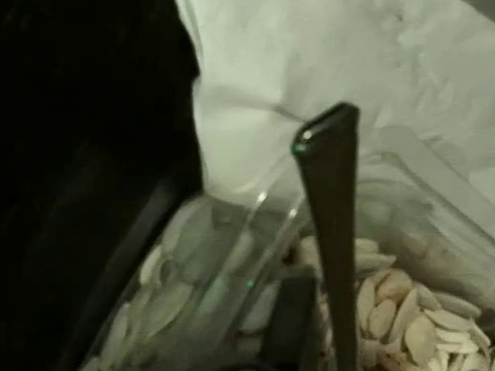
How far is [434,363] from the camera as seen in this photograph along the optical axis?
0.23 metres

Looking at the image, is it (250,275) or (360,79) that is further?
(360,79)

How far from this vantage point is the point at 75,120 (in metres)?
0.19

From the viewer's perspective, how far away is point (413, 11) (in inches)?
9.32

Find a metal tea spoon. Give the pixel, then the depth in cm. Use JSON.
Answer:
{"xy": [337, 252], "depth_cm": 15.1}

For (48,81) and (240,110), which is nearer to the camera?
(48,81)

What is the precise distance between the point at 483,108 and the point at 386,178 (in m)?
0.08

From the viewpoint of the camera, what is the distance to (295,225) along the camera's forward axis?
18.0 centimetres

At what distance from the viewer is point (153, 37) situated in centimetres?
19.8

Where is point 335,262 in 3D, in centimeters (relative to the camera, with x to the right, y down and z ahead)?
(1.8, 1.6, 15.3)

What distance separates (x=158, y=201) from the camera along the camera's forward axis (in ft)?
0.68

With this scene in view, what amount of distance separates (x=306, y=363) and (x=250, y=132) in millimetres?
89

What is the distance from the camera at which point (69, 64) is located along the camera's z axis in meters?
0.19

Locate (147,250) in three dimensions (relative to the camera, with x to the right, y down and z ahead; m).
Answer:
(-0.026, 0.018, 0.207)

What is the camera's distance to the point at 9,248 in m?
0.19

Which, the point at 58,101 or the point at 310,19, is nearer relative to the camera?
the point at 58,101

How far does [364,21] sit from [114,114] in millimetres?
80

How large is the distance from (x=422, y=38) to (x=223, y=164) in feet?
0.26
